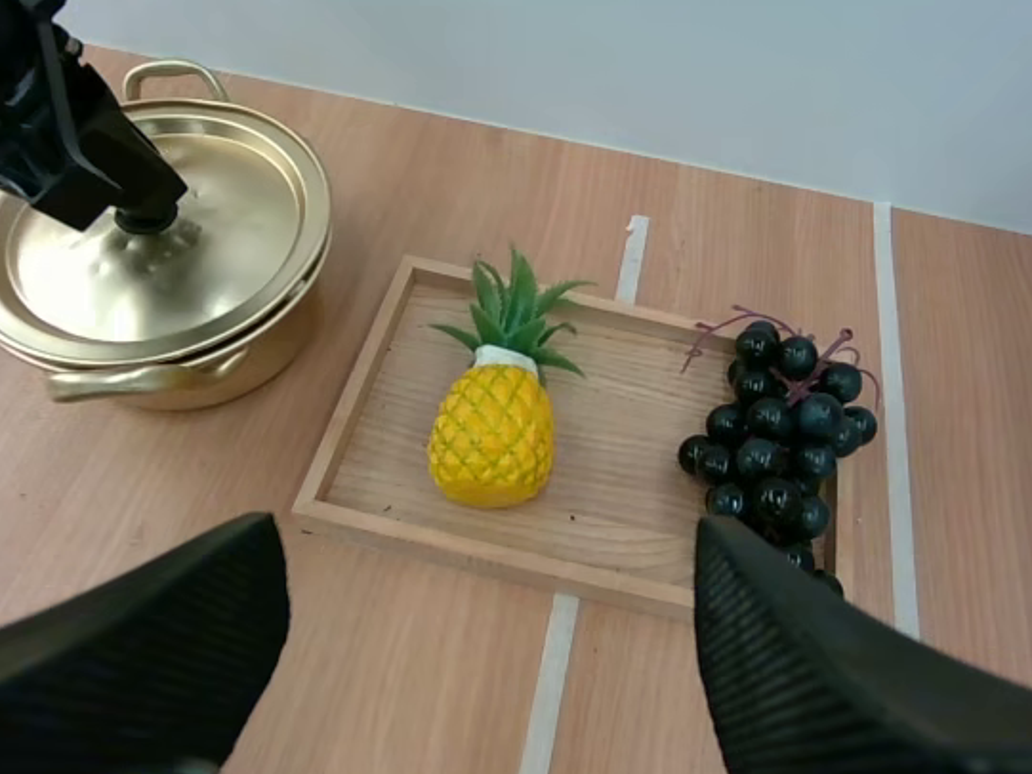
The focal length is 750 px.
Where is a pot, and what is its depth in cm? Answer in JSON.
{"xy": [176, 321], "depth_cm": 33.5}
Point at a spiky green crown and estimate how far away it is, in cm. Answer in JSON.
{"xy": [512, 311], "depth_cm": 37.0}
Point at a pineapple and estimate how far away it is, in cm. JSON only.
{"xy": [489, 445], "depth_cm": 32.3}
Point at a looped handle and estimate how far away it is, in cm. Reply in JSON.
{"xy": [172, 65], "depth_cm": 40.3}
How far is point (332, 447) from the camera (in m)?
0.360
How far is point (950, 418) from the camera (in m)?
0.428
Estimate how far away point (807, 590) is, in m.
0.089
